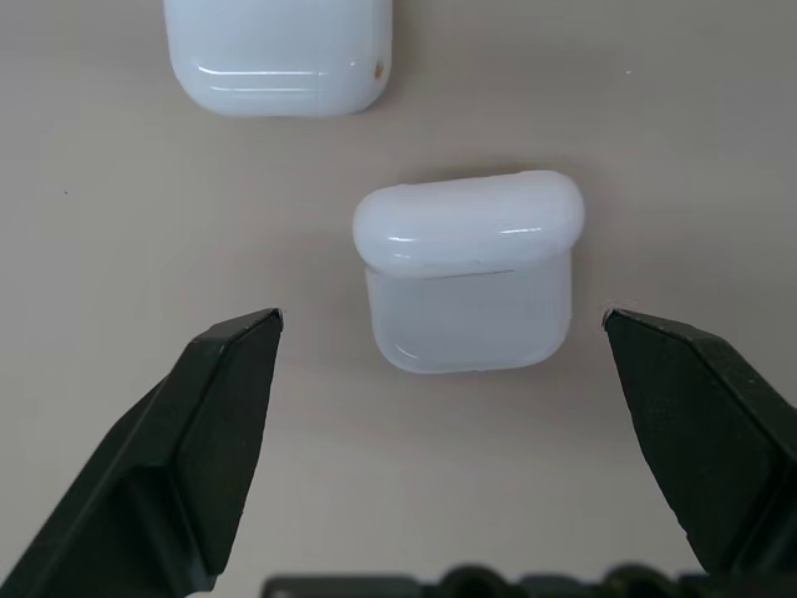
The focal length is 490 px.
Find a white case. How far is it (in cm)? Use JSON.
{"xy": [468, 273], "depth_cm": 11.1}
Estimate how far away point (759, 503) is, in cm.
6.2
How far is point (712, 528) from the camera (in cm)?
6.9
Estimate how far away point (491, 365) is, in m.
0.125
